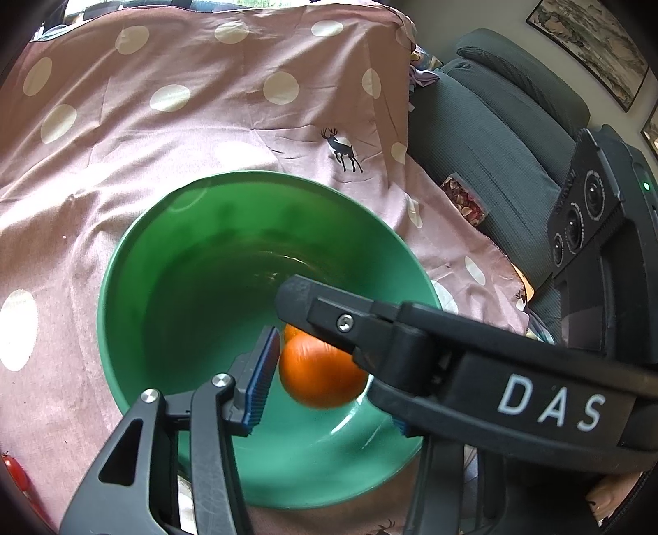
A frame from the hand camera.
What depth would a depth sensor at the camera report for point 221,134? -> Around 12.2 in
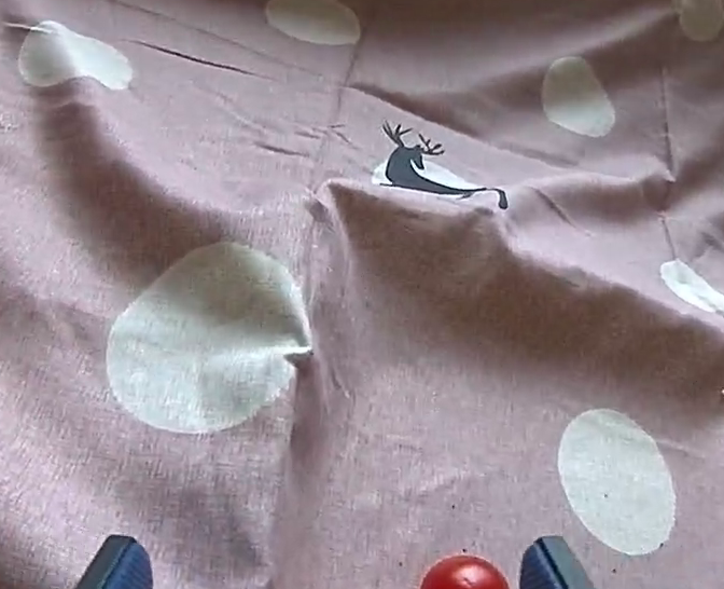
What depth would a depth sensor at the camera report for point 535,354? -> Around 11.2 in
